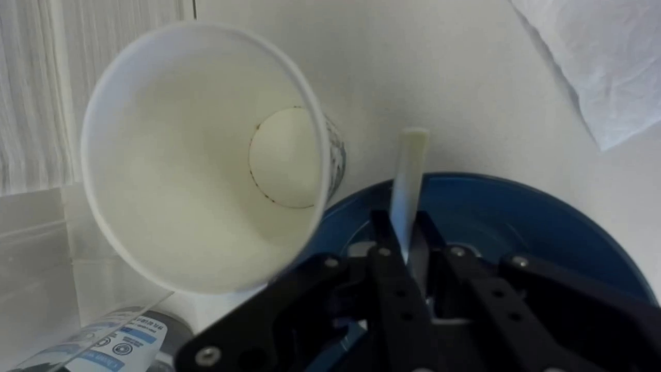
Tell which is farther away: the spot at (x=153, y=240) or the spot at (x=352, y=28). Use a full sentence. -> Measured from the camera, the farther of the spot at (x=153, y=240) and the spot at (x=352, y=28) is the spot at (x=352, y=28).
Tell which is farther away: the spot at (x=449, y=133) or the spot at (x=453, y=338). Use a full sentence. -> Measured from the camera, the farther of the spot at (x=449, y=133) and the spot at (x=453, y=338) is the spot at (x=449, y=133).
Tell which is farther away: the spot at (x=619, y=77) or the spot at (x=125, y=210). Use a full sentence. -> Measured from the camera, the farther of the spot at (x=619, y=77) and the spot at (x=125, y=210) is the spot at (x=619, y=77).
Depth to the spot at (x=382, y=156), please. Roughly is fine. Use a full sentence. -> The distance from the camera to the spot at (x=382, y=156) is 23 cm.
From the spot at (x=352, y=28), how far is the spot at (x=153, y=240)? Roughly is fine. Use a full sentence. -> The segment joining the spot at (x=352, y=28) and the spot at (x=153, y=240) has a length of 16 cm.
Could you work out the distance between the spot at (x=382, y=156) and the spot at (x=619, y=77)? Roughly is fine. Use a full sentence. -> The Euclidean distance from the spot at (x=382, y=156) to the spot at (x=619, y=77) measures 13 cm.
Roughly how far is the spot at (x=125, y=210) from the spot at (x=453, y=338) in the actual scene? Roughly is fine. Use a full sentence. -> The distance of the spot at (x=125, y=210) from the spot at (x=453, y=338) is about 12 cm.
